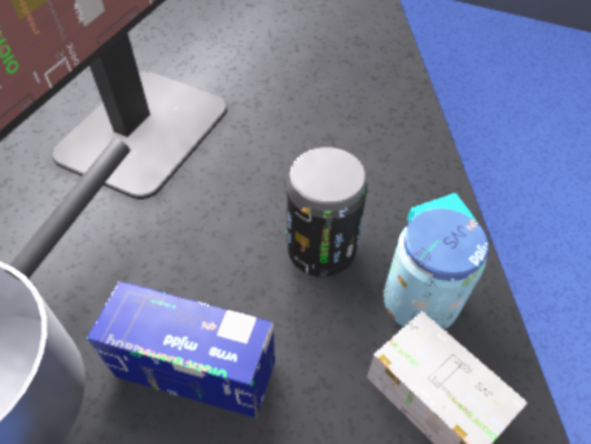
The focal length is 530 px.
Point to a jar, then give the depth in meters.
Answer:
(435, 266), 0.492 meters

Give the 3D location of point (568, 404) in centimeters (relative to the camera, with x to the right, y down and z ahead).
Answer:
(76.4, 51.0, 141.3)

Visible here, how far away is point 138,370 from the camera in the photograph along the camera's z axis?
50.8 centimetres

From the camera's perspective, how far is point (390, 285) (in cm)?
57.0

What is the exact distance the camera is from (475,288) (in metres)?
0.622

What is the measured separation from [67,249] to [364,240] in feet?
1.206

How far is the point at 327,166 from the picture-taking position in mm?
552

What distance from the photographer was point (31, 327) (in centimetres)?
58.2

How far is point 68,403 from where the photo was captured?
1.649ft

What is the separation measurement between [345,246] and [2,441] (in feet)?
1.220

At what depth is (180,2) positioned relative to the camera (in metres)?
0.988

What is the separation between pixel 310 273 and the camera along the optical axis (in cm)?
62.2

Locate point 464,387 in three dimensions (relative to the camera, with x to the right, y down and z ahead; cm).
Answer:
(16.1, 15.7, 48.3)

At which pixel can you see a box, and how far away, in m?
(444,390), 0.481 m
